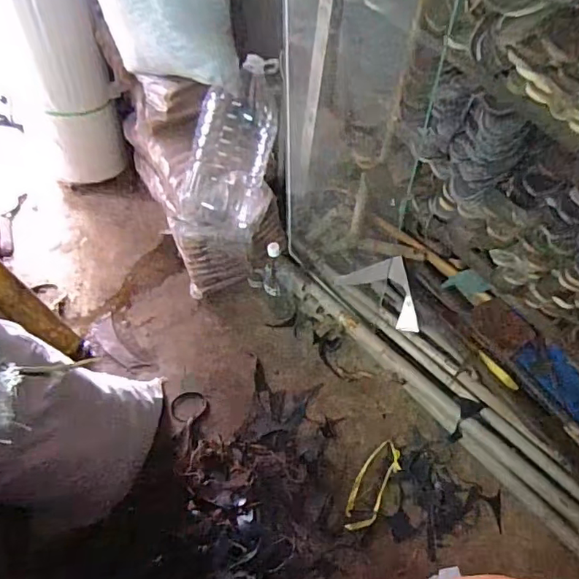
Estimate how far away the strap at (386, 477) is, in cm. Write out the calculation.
Opposite edges: (393, 441), (348, 531)
Physical size ≈ 26.0 cm
Size in the image = √((393 − 348)² + (531 − 441)²) = 101 px
Focal length ≈ 510 px
Distance = focal length × physical size / size in the image = 510 × 26.0 / 101 = 131.3 cm
